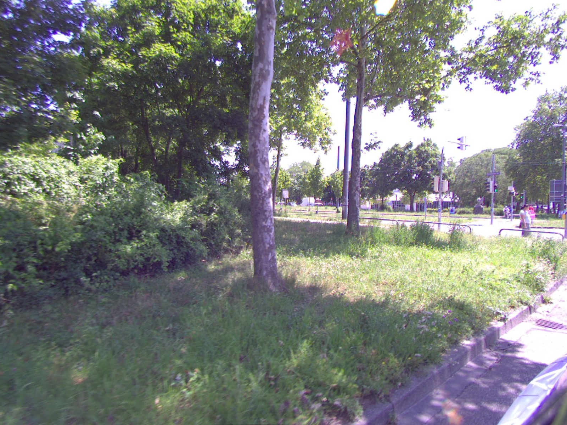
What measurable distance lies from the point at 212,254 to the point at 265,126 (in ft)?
12.7

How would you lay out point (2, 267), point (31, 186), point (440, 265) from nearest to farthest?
point (2, 267)
point (440, 265)
point (31, 186)

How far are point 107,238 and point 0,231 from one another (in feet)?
4.57

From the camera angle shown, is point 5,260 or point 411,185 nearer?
point 5,260

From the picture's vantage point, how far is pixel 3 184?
25.7 feet

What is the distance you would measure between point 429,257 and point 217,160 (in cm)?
3054

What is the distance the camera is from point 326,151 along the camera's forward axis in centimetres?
3087

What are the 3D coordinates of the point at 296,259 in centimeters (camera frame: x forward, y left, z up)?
(817, -28, -104)

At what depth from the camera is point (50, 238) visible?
459cm

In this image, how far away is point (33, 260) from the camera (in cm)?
429

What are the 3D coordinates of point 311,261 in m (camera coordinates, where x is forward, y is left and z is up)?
(7.84, -0.61, -1.05)

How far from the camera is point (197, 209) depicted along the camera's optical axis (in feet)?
28.2

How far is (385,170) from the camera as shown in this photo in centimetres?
6232

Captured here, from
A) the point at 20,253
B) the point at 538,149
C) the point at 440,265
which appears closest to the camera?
the point at 20,253

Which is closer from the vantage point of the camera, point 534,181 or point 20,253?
point 20,253

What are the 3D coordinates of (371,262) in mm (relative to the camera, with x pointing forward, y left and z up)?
(7162, -1748, -954)

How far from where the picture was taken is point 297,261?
781 cm

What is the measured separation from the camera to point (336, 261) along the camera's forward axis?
301 inches

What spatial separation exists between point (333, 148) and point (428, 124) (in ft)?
48.2

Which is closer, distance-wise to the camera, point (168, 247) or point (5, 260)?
point (5, 260)

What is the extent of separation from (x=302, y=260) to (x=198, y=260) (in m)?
2.31

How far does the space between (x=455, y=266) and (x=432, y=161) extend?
56.3 metres

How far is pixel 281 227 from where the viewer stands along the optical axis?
14.7 m
